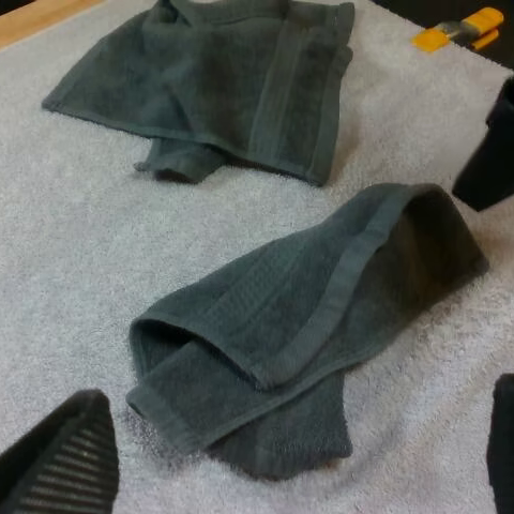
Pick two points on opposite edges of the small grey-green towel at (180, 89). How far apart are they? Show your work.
Physical size ≈ 24.7 cm
Edges: (57, 86), (339, 93)
Apparent size = √((339 - 57)² + (93 - 86)²) = 282 px
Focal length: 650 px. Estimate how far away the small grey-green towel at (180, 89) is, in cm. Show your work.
Depth = focal length · physical size / apparent size = 650 · 24.7 / 282 = 56.9 cm
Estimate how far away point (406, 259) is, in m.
0.450
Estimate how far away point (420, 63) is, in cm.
65.1
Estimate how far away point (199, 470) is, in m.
0.372
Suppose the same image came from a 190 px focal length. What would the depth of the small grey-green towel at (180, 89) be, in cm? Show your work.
Depth = focal length · physical size / apparent size = 190 · 24.7 / 282 = 16.6 cm
